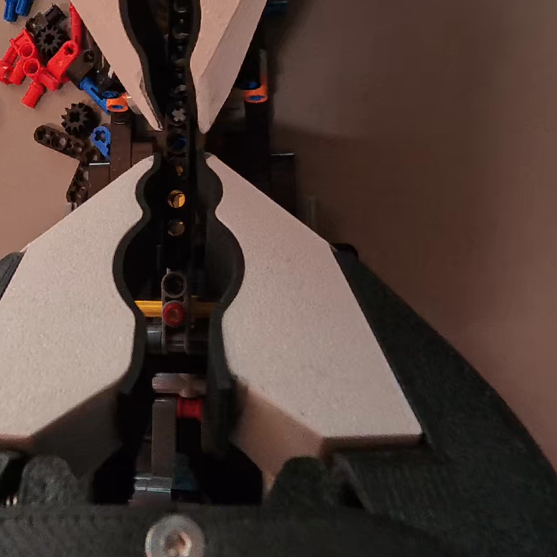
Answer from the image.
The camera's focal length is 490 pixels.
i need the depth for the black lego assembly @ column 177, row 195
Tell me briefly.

Approximately 13.3 cm.

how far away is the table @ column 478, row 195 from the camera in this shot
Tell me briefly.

Estimated at 16.6 cm.

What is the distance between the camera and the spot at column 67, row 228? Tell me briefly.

The spot at column 67, row 228 sits about 9.3 cm away.

